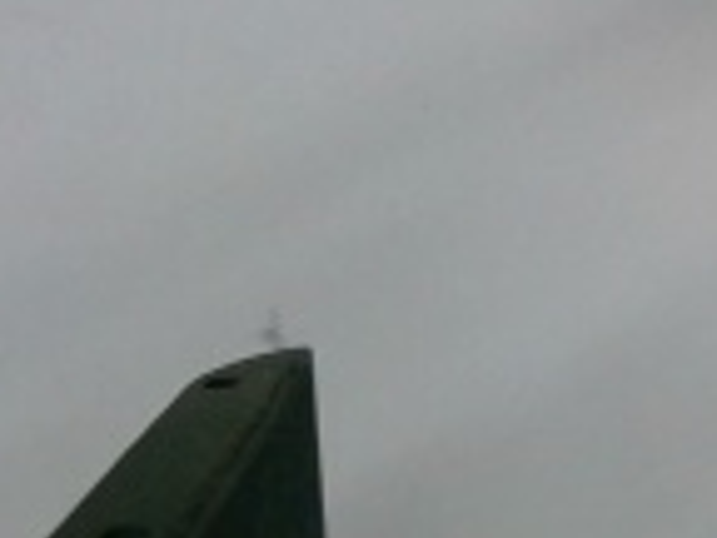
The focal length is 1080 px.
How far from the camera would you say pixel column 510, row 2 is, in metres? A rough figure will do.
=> 0.23 metres
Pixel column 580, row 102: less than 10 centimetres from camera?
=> No
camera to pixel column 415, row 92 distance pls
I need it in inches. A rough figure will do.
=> 9 inches
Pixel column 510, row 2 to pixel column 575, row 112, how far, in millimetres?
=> 32 millimetres
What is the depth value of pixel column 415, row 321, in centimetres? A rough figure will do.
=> 20 centimetres
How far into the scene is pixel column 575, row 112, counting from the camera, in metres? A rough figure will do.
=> 0.22 metres
